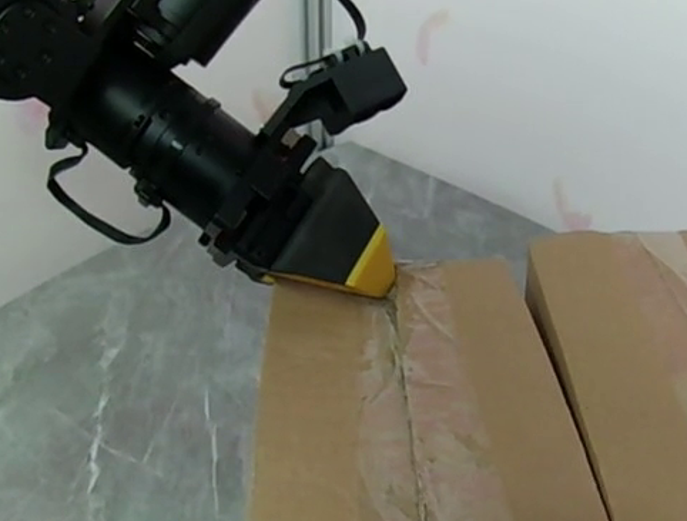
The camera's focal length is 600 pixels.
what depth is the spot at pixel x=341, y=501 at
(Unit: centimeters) It's 20.4 cm away.
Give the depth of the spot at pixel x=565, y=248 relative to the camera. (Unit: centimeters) Close to 32.8 cm.
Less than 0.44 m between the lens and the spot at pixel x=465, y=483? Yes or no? Yes.
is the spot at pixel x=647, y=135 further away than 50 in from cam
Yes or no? No.
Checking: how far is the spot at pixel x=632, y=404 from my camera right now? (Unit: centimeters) Around 23.0 cm.
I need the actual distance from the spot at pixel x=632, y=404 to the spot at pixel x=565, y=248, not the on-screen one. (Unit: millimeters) Estimated: 121 mm.
